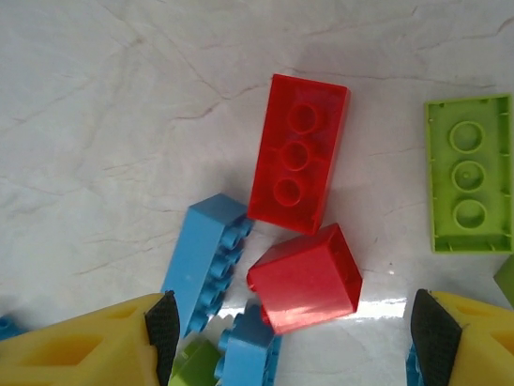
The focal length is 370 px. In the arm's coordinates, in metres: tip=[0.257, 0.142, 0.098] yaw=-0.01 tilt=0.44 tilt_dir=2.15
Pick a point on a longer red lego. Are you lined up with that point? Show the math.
Longer red lego: pixel (306, 109)
Going straight down, the gripper lands at: (331, 243)
Error right in the picture ≈ -0.012 m
Error up in the picture ≈ 0.055 m
Picture right, in the arm's axes = (cos(yaw), sin(yaw)) = (cos(-0.01), sin(-0.01)) = (1.000, -0.010)
Picture up, in the arm's axes = (-sin(yaw), cos(yaw)) = (0.010, 1.000)
Move = error right × picture right + error up × picture up = -0.012 × (1.000, -0.010) + 0.055 × (0.010, 1.000) = (-0.011, 0.055) m
Target = tip + move = (0.257, 0.142) + (-0.011, 0.055) = (0.246, 0.197) m
Length of the move = √((-0.011)² + 0.055²) = 0.056 m
Lined up (within 0.02 m)? 0.056 ≥ 0.02, so no
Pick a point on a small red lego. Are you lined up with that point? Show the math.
Small red lego: pixel (306, 281)
Going straight down, the gripper lands at: (331, 243)
Error right in the picture ≈ -0.010 m
Error up in the picture ≈ -0.016 m
Picture right, in the arm's axes = (cos(yaw), sin(yaw)) = (cos(-0.01), sin(-0.01)) = (1.000, -0.010)
Picture up, in the arm's axes = (-sin(yaw), cos(yaw)) = (0.010, 1.000)
Move = error right × picture right + error up × picture up = -0.010 × (1.000, -0.010) + (-0.016) × (0.010, 1.000) = (-0.010, -0.016) m
Target = tip + move = (0.257, 0.142) + (-0.010, -0.016) = (0.247, 0.126) m
Length of the move = √((-0.010)² + (-0.016)²) = 0.019 m
Lined up (within 0.02 m)? 0.019 < 0.02, so yes
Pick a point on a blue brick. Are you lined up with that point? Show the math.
Blue brick: pixel (208, 251)
Going straight down, the gripper lands at: (331, 243)
Error right in the picture ≈ -0.054 m
Error up in the picture ≈ -0.007 m
Picture right, in the arm's axes = (cos(yaw), sin(yaw)) = (cos(-0.01), sin(-0.01)) = (1.000, -0.010)
Picture up, in the arm's axes = (-sin(yaw), cos(yaw)) = (0.010, 1.000)
Move = error right × picture right + error up × picture up = -0.054 × (1.000, -0.010) + (-0.007) × (0.010, 1.000) = (-0.054, -0.006) m
Target = tip + move = (0.257, 0.142) + (-0.054, -0.006) = (0.203, 0.136) m
Length of the move = √((-0.054)² + (-0.006)²) = 0.054 m
Lined up (within 0.02 m)? 0.054 ≥ 0.02, so no
